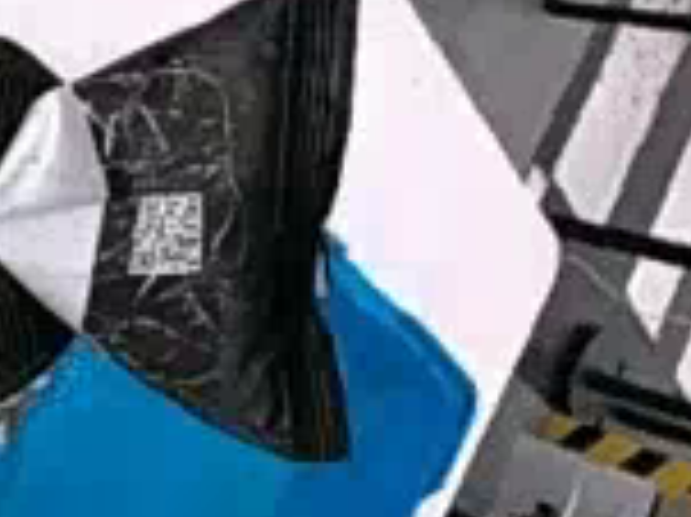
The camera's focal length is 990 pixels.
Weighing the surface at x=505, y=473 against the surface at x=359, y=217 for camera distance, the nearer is the surface at x=359, y=217.
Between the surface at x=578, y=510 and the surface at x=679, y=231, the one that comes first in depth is the surface at x=578, y=510.
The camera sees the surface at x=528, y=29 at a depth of 223 centimeters.
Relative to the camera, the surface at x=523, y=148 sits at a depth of 234 centimeters.
